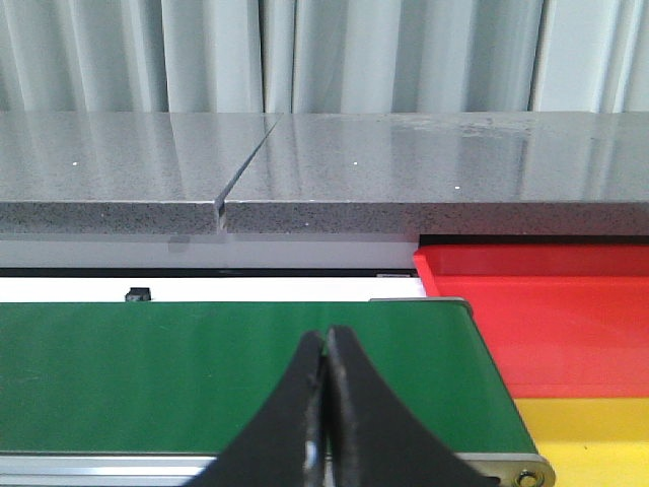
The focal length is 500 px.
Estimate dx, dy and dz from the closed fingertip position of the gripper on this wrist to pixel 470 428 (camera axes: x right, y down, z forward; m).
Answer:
(0.076, 0.073, 0.152)

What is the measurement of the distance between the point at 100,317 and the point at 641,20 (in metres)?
1.119

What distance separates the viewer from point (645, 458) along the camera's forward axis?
33.1 centimetres

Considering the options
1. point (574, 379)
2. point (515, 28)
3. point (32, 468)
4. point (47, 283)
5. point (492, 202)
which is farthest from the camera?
point (515, 28)

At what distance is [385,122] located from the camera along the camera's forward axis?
986mm

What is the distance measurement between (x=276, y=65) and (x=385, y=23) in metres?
0.241

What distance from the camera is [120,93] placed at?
112.4cm

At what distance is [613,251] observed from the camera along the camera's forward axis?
1.828 feet

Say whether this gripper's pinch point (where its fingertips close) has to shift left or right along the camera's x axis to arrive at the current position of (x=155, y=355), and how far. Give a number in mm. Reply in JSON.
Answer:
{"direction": "left", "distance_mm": 112}

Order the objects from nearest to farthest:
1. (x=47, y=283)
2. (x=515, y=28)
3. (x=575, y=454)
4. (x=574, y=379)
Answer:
(x=575, y=454) → (x=574, y=379) → (x=47, y=283) → (x=515, y=28)

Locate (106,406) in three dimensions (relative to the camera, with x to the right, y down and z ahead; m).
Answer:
(-0.122, 0.099, 0.286)

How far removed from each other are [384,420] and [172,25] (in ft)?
3.622

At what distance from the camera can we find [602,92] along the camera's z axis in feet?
3.456

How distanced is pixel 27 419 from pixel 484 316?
0.391 metres

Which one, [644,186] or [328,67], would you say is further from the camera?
[328,67]

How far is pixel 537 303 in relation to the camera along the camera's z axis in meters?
0.520

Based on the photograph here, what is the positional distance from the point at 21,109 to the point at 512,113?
42.51 inches

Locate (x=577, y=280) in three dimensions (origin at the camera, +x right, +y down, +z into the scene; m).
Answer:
(0.286, 0.054, 0.562)

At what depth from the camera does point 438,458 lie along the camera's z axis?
6.5 centimetres

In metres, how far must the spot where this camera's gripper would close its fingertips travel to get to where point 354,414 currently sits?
0.039

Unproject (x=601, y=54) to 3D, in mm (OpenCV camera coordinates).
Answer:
(568, -359, 1021)

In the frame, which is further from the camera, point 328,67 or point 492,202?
point 328,67

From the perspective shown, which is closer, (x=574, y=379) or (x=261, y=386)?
(x=261, y=386)

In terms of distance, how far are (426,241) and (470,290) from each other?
0.070 m

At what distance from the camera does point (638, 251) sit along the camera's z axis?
55.7cm

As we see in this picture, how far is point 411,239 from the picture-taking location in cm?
55.9

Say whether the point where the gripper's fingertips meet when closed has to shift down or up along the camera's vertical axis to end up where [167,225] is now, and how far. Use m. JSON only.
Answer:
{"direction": "up", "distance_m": 0.039}
